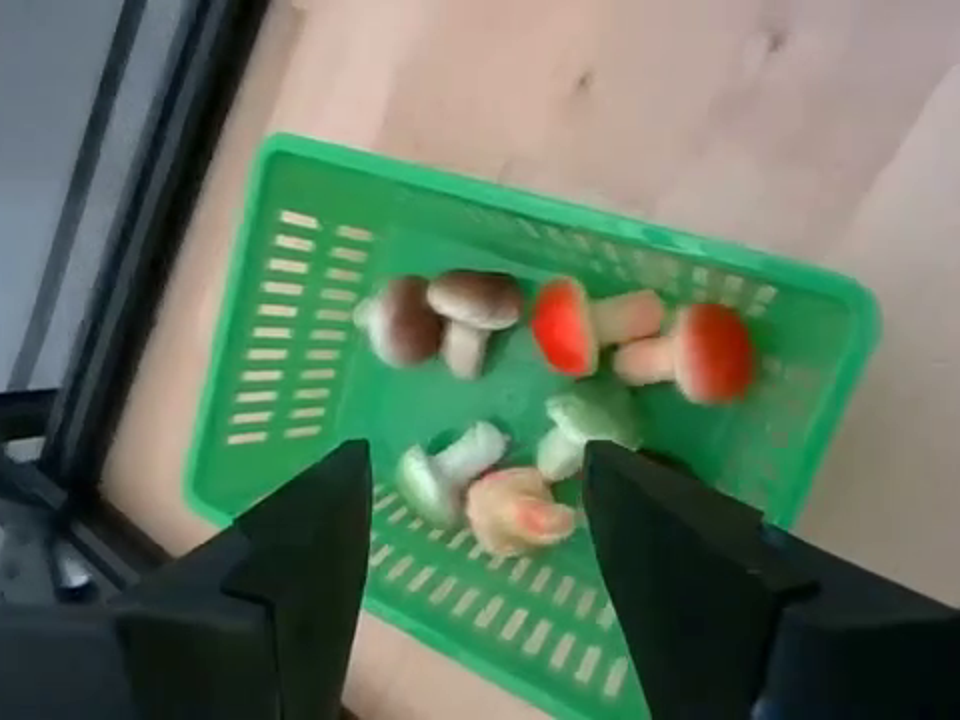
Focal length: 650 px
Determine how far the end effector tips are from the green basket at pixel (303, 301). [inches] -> 4.5 in
